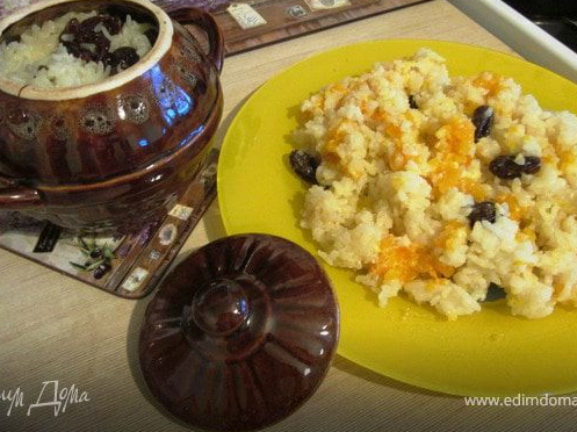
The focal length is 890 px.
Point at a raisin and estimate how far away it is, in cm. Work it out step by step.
Location: (512, 167)
Edges: (490, 168), (540, 164)
Size in pixels = √((540 − 490)² + (168 − 164)²) = 50 px
Real size ≈ 2.8 cm
Distance from the camera = focal length × real size ÷ size in pixels = 890 × 2.8 ÷ 50 = 49.8 cm
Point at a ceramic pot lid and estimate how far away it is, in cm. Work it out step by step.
Location: (239, 332)
Edges: (165, 407), (314, 260)
Size in pixels = √((314 − 165)² + (407 − 260)²) = 209 px
Real size ≈ 9.8 cm
Distance from the camera = focal length × real size ÷ size in pixels = 890 × 9.8 ÷ 209 = 41.7 cm
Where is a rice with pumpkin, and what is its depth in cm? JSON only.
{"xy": [456, 191], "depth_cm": 48.9}
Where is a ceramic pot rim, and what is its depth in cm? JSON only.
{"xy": [80, 88], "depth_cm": 41.9}
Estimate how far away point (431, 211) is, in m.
0.49
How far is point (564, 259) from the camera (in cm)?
46.1
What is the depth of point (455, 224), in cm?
47.6
